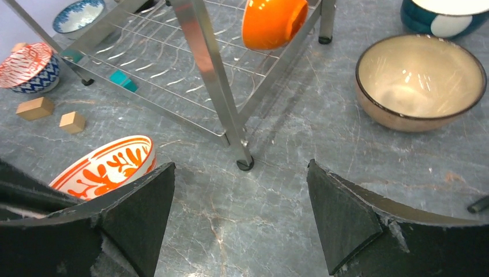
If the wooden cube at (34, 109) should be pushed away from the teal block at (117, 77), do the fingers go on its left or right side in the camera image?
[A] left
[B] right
[B] right

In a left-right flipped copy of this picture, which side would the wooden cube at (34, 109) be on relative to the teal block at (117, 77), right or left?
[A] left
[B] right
[B] right

